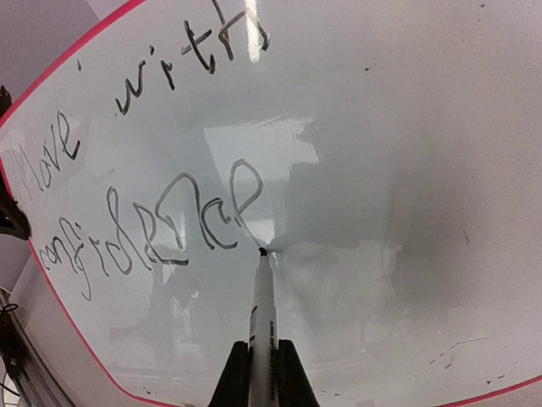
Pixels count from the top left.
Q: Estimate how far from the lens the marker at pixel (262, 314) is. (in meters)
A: The camera is 0.105 metres from the marker at pixel (262, 314).
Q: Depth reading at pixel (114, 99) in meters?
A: Maybe 0.135 metres.
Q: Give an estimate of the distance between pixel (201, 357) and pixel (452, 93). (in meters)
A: I'd say 0.212 metres.
